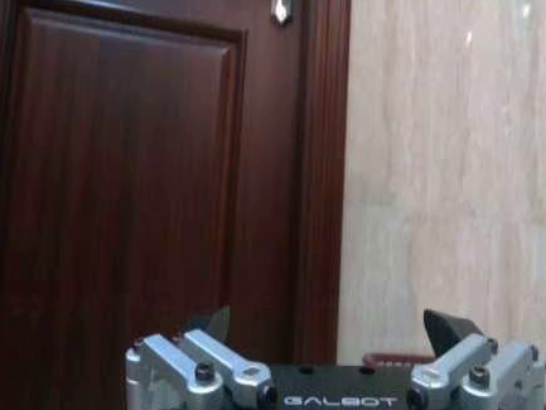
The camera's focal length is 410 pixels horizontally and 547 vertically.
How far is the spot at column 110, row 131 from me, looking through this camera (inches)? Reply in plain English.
I'd estimate 30.7 in.
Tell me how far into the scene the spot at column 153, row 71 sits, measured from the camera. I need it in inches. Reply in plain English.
31.4 in from the camera.
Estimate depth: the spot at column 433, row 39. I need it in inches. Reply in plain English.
About 30.2 in.
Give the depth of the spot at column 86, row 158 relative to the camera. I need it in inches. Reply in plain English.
30.4 in or so.
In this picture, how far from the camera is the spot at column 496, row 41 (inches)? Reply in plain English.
Somewhere near 30.9 in.
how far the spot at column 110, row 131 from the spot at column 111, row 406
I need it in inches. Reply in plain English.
It comes to 14.5 in.
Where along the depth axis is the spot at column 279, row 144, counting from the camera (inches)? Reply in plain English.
Maybe 32.2 in.
